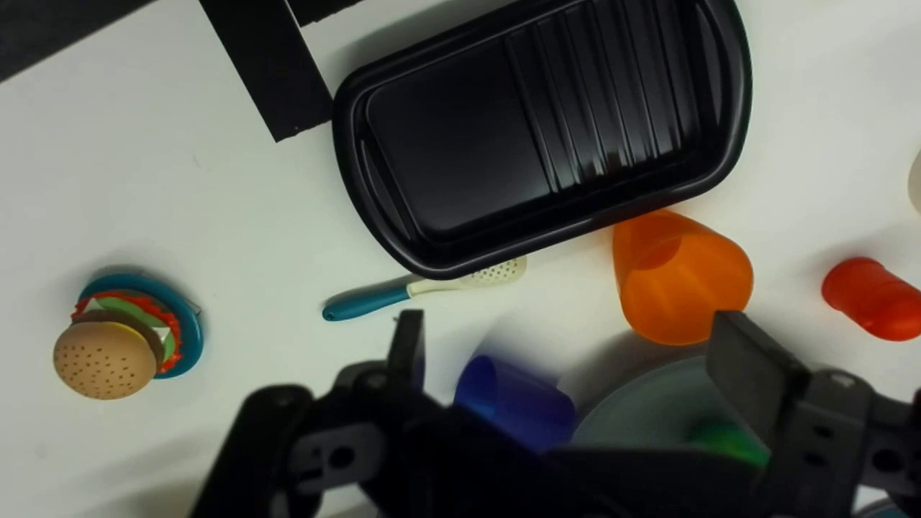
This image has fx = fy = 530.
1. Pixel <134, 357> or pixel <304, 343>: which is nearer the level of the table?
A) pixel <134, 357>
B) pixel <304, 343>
B
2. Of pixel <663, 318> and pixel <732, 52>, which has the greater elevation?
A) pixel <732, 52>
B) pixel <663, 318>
B
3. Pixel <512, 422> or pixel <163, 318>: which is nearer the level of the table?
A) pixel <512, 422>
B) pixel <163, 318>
B
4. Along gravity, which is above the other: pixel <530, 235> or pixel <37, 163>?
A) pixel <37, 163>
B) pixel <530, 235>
B
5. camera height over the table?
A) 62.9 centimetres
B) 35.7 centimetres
B
